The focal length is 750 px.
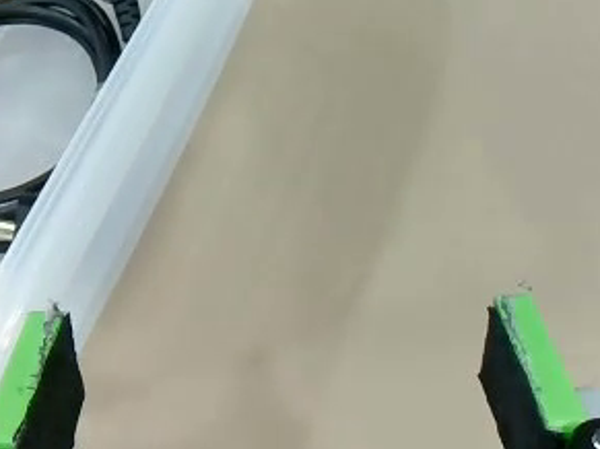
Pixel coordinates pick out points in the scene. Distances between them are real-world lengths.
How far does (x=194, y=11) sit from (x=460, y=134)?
14.6cm

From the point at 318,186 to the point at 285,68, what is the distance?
2.77 inches

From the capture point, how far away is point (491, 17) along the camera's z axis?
0.388m

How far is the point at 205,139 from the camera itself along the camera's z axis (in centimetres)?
37.7

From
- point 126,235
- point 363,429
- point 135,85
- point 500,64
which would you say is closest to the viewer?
point 135,85

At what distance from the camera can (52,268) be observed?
25.6 cm

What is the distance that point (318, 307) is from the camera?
0.341 meters

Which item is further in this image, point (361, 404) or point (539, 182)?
point (539, 182)

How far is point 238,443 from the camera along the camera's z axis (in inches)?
12.64

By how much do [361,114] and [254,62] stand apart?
6.6 centimetres

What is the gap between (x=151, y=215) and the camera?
1.194ft

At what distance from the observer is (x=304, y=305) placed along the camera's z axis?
13.43 inches

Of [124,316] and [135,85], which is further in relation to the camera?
[124,316]

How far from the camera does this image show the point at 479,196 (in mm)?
352

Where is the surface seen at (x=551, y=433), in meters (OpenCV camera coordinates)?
(0.037, 0.032, 0.104)

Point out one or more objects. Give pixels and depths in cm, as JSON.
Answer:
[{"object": "brown table", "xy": [553, 3], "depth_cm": 38.9}]

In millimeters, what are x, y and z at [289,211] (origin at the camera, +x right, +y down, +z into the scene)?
(-5, -6, 359)

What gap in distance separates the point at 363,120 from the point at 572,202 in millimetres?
112
